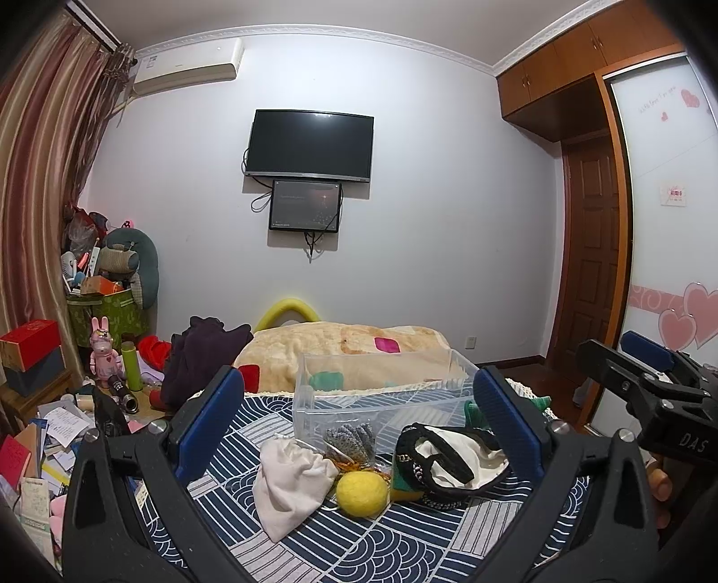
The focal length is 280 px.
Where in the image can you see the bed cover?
(314,552)

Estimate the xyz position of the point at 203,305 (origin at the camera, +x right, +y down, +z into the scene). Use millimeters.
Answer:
(-955, 91, 1503)

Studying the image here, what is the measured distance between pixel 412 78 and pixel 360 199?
40.46 inches

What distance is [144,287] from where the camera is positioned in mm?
1235

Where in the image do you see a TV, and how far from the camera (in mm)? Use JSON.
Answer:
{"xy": [310, 146], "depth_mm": 1408}

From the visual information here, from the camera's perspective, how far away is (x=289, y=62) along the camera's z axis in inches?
52.38

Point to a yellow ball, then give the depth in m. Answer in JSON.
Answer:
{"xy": [362, 493], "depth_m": 0.193}

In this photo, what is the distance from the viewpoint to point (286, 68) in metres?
1.337

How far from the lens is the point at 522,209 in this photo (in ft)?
5.967

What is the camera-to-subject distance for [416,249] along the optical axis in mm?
1702

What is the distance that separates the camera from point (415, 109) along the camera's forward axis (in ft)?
5.070

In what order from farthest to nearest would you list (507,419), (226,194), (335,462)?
1. (226,194)
2. (335,462)
3. (507,419)

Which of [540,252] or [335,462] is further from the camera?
[540,252]

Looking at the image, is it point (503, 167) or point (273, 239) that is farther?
point (503, 167)

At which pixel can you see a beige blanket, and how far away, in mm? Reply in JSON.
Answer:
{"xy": [350, 345], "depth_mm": 838}

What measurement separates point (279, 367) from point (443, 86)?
2071 millimetres

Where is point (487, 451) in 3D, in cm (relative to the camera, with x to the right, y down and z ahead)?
(13.4, 16.9, 23.0)

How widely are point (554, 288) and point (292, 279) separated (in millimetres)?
2133

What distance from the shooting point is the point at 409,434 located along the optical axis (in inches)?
9.64

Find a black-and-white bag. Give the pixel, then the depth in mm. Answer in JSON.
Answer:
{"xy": [449, 467], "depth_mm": 204}

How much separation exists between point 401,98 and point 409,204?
76.1 cm

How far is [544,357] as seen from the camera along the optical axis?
205.7 centimetres

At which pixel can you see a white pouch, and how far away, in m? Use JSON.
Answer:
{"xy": [290, 480], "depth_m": 0.198}
